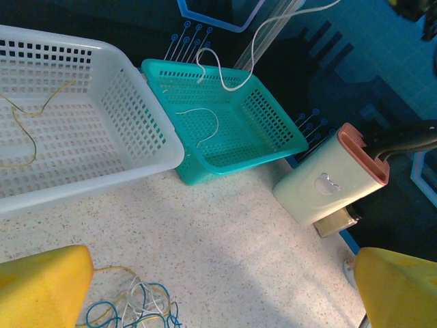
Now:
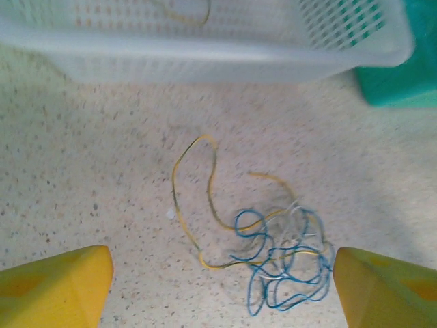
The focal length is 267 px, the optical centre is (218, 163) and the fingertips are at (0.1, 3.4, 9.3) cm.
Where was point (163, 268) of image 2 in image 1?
out of view
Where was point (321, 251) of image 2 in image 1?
[164, 312]
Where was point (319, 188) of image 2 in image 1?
[159, 261]
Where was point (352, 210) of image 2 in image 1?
[190, 269]
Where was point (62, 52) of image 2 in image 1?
out of view
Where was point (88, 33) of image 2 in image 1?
out of view
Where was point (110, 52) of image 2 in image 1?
out of view
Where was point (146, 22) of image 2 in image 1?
out of view
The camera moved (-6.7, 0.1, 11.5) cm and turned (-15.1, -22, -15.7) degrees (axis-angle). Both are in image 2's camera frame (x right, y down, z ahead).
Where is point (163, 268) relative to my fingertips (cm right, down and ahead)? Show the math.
Same point in image 1: out of view, so can't triangulate
Depth ~ 22.7 cm
Right of the camera = (x - centre x) * depth / focal length = (163 - 218) * 22.7 / 267 = -4.7 cm
Down from the camera = (y - centre y) * depth / focal length = (268 - 163) * 22.7 / 267 = 8.9 cm
From the fingertips = (right, down, depth) - fingertips = (-4.7, 8.9, 22.7) - (0.1, 3.4, 9.3) = (-4.8, 5.5, 13.4) cm
Between the fingers? no
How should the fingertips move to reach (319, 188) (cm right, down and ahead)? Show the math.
Same point in image 1: (159, 261)
Lens distortion: small
With the camera's turn undone = (159, 261) rotated by (15.1, 22, 15.7) degrees = (249, 181)
Disparity in x = 249 - 319 = -70 px
Pixels from centre = 249 - 218 = 31 px
Depth = (focal length * move right - pixels from centre * move ahead) / disparity = (267 * (-6.7) - 31 * 11.5) / (-70) = (-1788.9 - 356.5) / (-70) = -2145.4 / (-70) = 30.6 cm
Right of the camera = (x - centre x) * depth / focal length = (319 - 218) * 30.6 / 267 = 11.6 cm
Down from the camera = (y - centre y) * depth / focal length = (188 - 163) * 30.6 / 267 = 2.9 cm
From the fingertips = (right, down, depth) - fingertips = (11.6, 2.9, 30.6) - (0.1, 3.4, 9.3) = (11.5, -0.5, 21.3) cm
Between the fingers? no
